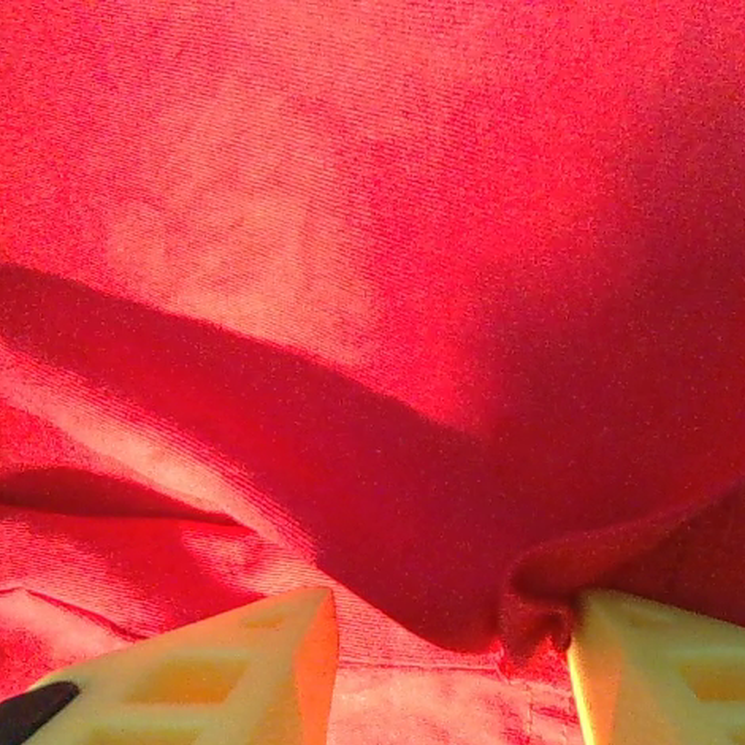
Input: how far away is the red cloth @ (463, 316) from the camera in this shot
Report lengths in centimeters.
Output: around 9.3 cm
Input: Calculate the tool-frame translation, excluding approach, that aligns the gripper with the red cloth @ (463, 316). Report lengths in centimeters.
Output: right by 0.1 cm and up by 4.0 cm
